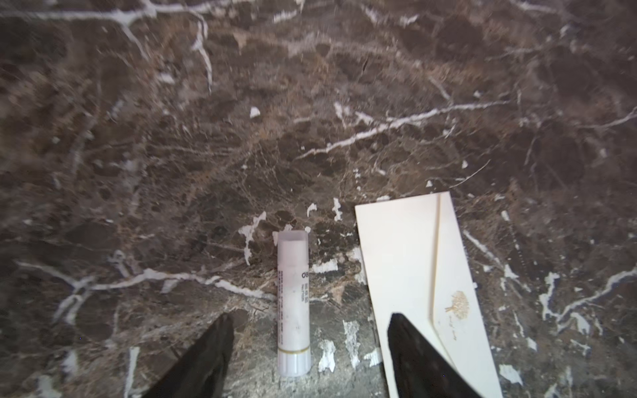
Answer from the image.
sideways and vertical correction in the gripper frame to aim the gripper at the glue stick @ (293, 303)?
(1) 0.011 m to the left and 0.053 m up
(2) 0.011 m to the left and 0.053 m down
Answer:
(2) 0.011 m to the left and 0.053 m down
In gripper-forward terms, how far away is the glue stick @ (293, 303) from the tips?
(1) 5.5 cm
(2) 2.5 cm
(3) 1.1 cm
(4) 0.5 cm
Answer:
(1) 5.5 cm
